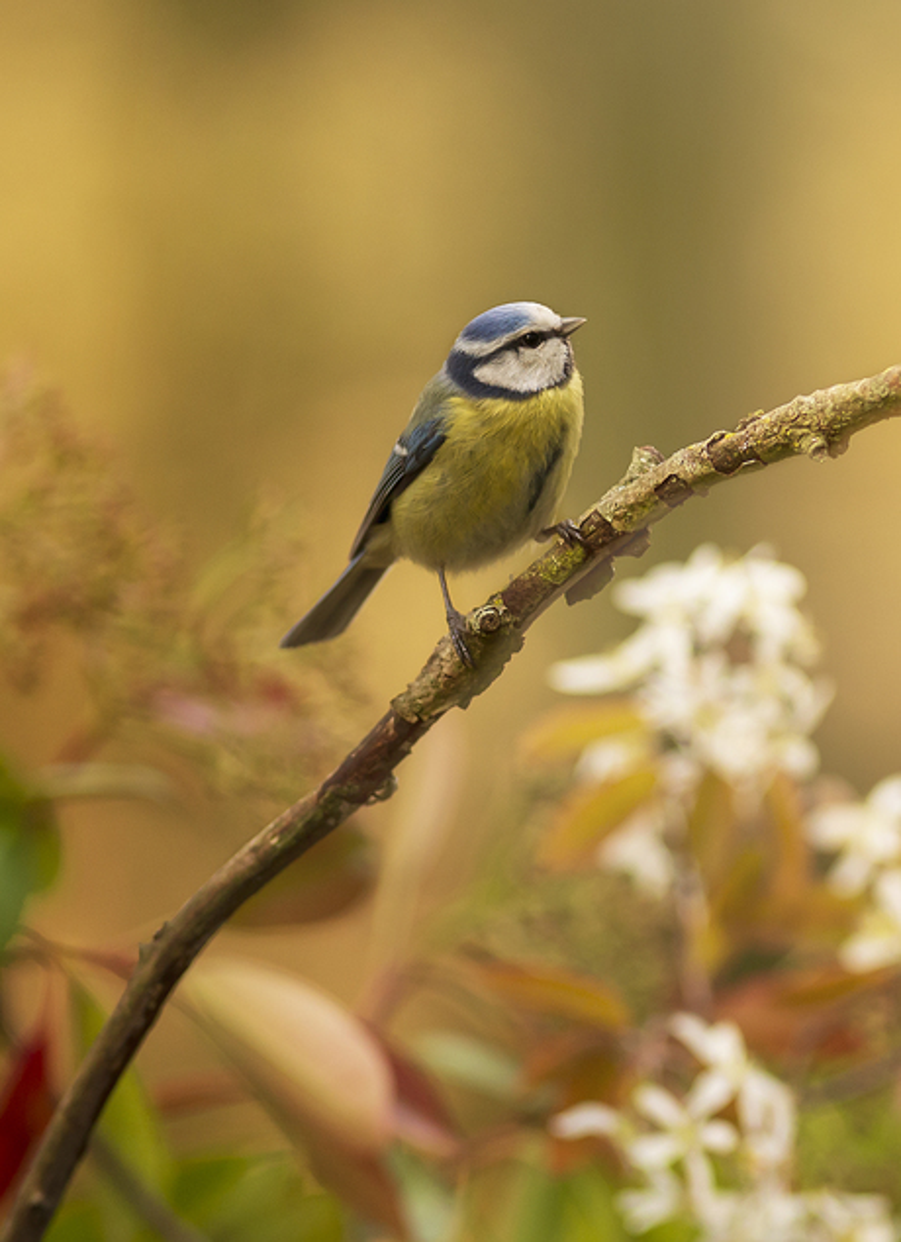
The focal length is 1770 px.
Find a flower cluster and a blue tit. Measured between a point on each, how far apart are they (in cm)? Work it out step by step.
Flower cluster: at (704, 694), depth ~ 45.4 cm
Blue tit: at (471, 463), depth ~ 43.3 cm
Offset in the image plane ~ 8.3 cm
Depth offset = 45.4 - 43.3 = 2.1 cm
Distance = sqrt(offset in the image plane**2 + depth offset**2) = sqrt(8.3**2 + 2.1**2) = 8.6 cm
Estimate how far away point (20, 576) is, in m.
0.41
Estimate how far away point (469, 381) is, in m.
0.45
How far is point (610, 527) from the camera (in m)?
0.29
